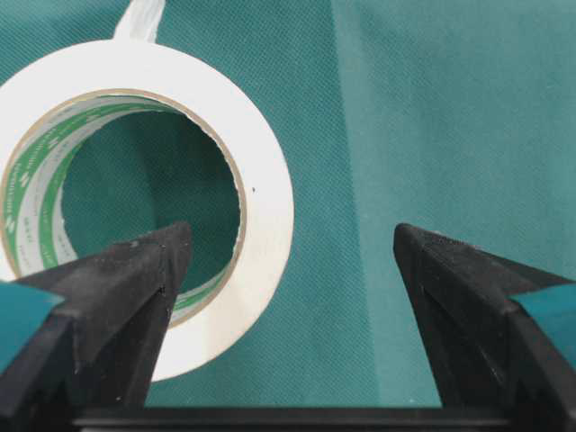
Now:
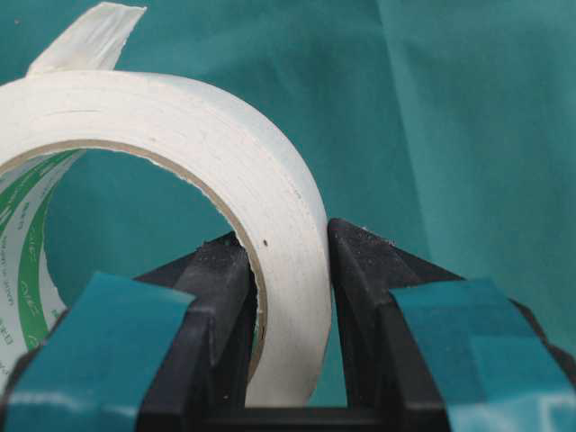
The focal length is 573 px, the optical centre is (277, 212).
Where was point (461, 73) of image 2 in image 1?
[433, 58]
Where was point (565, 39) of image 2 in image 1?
out of view
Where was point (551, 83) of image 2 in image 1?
[557, 87]
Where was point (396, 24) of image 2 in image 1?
out of view
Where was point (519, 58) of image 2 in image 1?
[517, 46]
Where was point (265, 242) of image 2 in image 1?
moved
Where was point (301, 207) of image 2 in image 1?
moved
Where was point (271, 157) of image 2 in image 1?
moved
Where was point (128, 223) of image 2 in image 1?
out of view
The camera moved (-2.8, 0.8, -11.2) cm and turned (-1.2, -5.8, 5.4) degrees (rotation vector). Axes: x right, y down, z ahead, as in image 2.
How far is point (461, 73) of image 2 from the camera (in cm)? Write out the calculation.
Same point in image 1: (433, 58)
Lens distortion: small
With the camera's turn undone = (433, 58) rotated by (1.2, 5.8, -5.4) degrees = (482, 22)
Parallax in y = 22 - 73 = -51 px
Pixels from centre = 22 - 212 = -190 px
Depth = (focal length * move down - pixels from centre * move ahead) / parallax = (573 * 0.8 - (-190) * (-11.2)) / (-51) = (458.4 - 2128) / (-51) = -1669.6 / (-51) = 32.7 cm
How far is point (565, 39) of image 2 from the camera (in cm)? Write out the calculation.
Same point in image 1: out of view, so can't triangulate
Depth: about 32.2 cm
